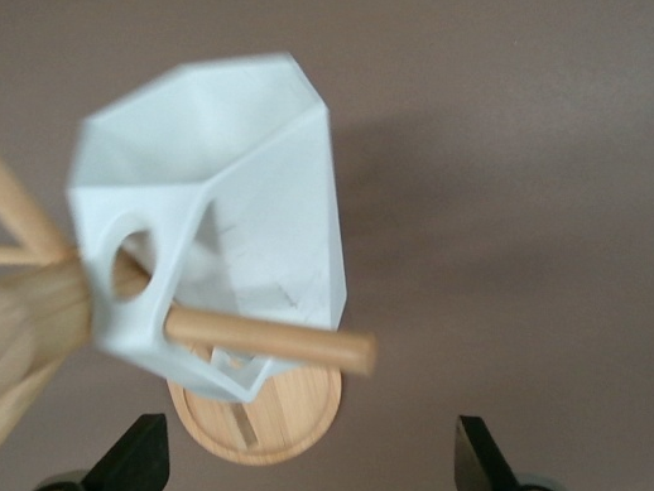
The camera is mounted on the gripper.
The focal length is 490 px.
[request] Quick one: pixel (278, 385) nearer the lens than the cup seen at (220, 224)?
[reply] No
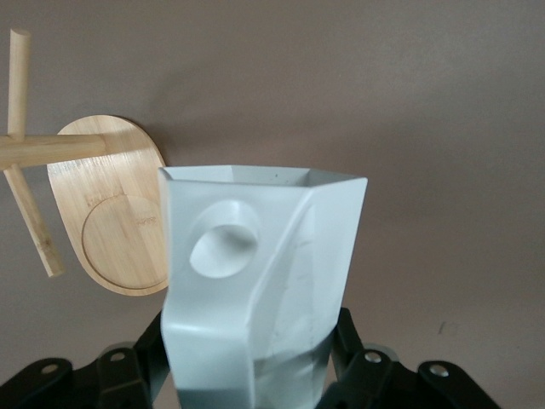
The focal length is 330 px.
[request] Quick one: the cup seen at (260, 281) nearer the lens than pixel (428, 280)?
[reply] Yes
